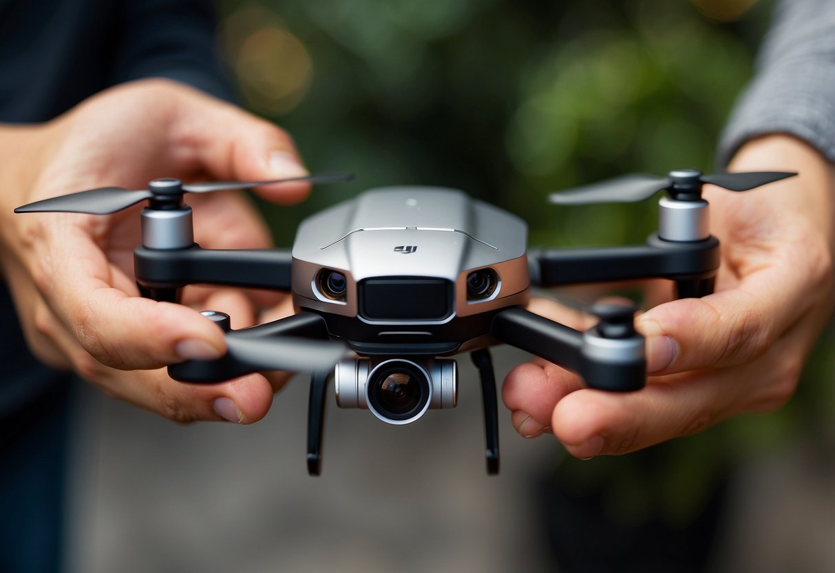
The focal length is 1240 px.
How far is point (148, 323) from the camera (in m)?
0.43
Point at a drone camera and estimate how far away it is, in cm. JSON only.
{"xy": [396, 387], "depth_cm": 46.3}
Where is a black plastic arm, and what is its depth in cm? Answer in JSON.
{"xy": [626, 262], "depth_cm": 50.2}
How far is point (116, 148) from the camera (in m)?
0.58
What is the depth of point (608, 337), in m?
0.42
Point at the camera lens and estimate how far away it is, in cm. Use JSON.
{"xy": [398, 391], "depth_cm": 46.3}
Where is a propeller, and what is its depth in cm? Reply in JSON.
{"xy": [155, 193], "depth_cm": 48.7}
